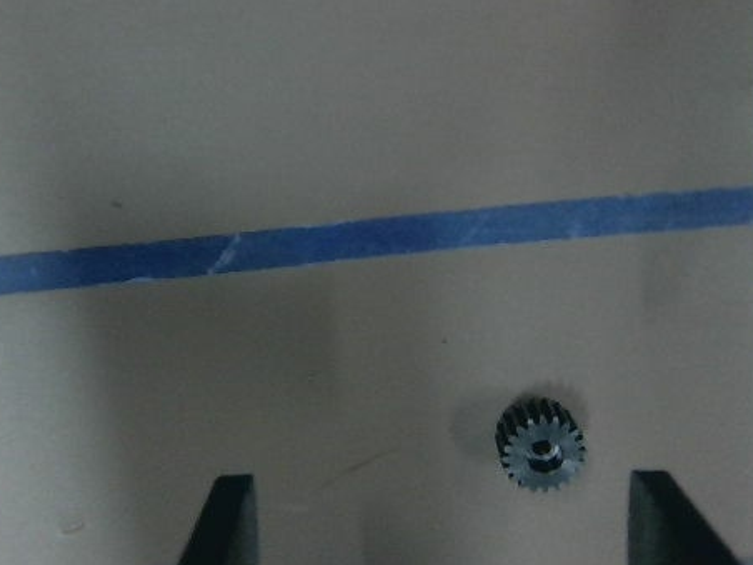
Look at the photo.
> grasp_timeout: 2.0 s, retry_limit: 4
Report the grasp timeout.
2.0 s
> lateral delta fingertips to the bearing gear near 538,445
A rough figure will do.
Right by 3 cm.
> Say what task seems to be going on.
The gripper seems to be approaching a small metal gear, perhaps to pick it up.
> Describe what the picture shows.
A small, dark metal gear sits on a dull grey-brown surface crossed by a blue stripe, with two dark gripper tips at the bottom edge.
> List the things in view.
Small gear, blue stripe, two dark gripper fingertips, plain grey-brown surface
